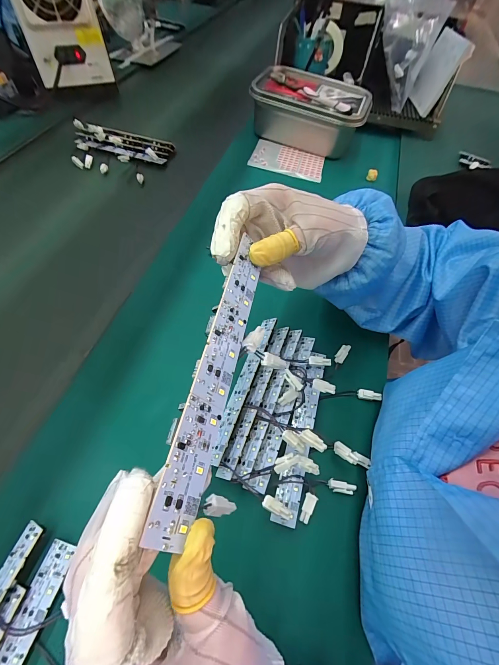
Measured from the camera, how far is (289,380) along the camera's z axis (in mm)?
318

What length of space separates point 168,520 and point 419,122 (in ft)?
2.959

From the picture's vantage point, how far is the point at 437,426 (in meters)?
0.201

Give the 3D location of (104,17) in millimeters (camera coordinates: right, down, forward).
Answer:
(-397, -863, 819)

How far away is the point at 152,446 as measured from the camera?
0.339 metres

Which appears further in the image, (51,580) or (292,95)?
(292,95)

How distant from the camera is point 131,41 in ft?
2.807

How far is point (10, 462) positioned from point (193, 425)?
273 mm

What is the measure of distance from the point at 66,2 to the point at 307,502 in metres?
0.964

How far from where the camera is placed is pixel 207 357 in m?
0.163

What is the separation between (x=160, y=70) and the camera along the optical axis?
0.826 m

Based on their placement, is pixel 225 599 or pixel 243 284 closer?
pixel 225 599

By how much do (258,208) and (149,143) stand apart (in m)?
0.528

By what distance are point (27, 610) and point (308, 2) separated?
1.080 meters

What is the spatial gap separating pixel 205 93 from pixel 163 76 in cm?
11.9

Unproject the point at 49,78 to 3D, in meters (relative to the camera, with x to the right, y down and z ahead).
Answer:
(-0.431, -0.548, 0.645)

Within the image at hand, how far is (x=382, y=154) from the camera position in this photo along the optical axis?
0.733 meters

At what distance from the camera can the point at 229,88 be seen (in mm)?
893

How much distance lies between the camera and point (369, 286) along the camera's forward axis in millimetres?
276

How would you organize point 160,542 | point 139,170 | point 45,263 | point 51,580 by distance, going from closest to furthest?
point 160,542 < point 51,580 < point 45,263 < point 139,170

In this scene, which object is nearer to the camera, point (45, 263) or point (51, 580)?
point (51, 580)

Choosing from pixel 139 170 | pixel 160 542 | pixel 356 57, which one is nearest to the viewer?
pixel 160 542

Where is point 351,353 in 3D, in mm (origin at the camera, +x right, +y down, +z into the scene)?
(128, 26, 373)
